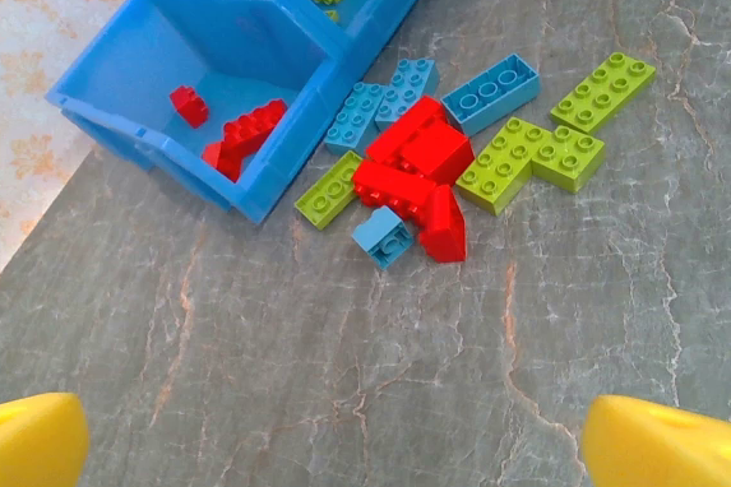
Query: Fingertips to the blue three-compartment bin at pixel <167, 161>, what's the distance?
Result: 32.1 cm.
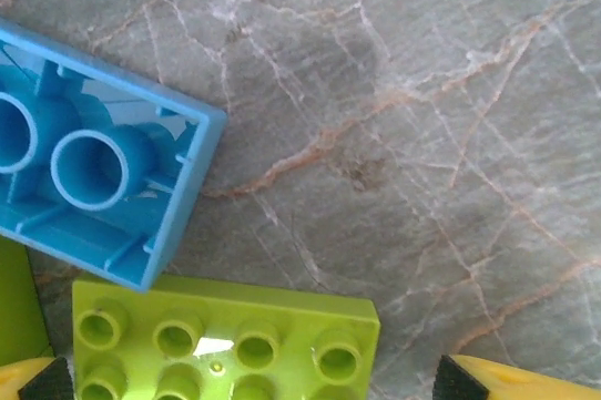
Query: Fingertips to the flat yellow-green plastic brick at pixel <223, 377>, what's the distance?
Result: 0.6 cm.
